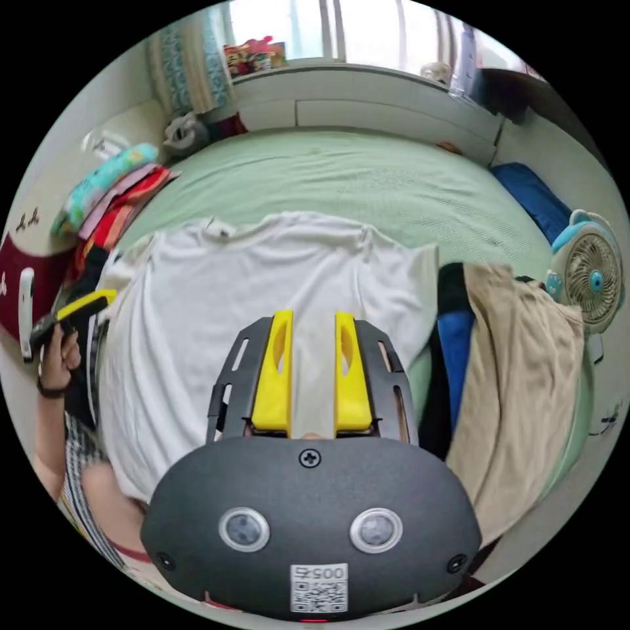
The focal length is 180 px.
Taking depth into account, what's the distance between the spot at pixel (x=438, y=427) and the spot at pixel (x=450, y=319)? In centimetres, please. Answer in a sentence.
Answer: The spot at pixel (x=450, y=319) lies at a distance from the spot at pixel (x=438, y=427) of about 10.6 cm.
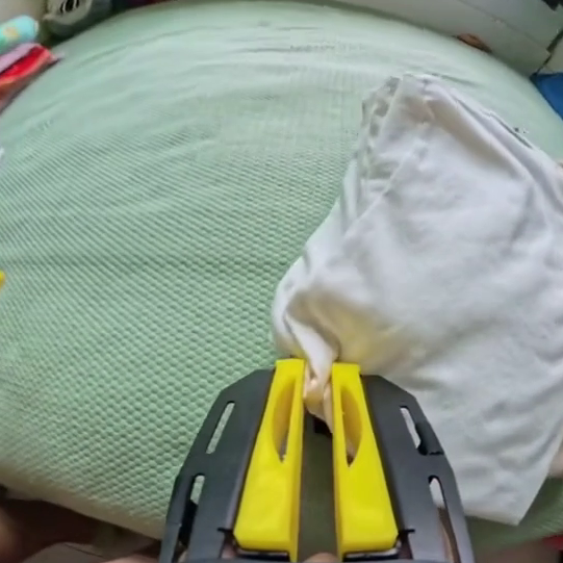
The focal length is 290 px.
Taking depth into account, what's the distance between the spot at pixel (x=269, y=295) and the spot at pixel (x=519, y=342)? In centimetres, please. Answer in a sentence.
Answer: The spot at pixel (x=519, y=342) lies at a distance from the spot at pixel (x=269, y=295) of about 18.7 cm.
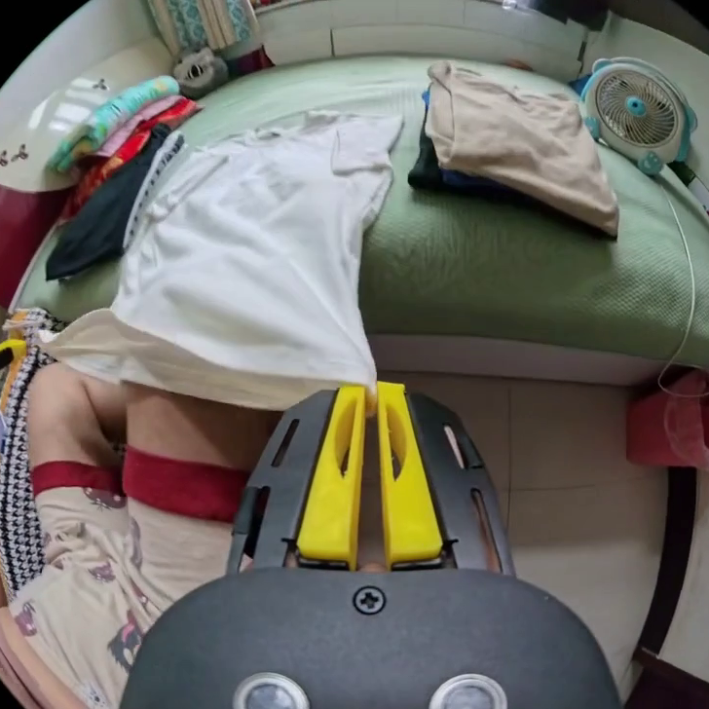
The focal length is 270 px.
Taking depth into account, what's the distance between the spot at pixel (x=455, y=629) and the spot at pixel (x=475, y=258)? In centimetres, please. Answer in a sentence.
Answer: The spot at pixel (x=475, y=258) lies at a distance from the spot at pixel (x=455, y=629) of about 32.9 cm.
